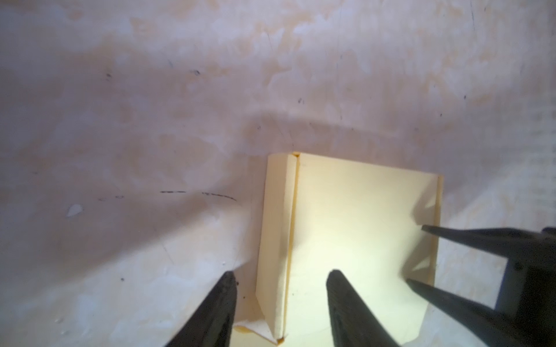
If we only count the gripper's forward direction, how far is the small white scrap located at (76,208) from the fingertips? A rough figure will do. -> about 3cm
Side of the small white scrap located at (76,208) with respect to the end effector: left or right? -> left
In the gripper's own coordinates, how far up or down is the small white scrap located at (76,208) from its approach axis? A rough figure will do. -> up by 2cm
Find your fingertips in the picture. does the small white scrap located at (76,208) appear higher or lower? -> higher
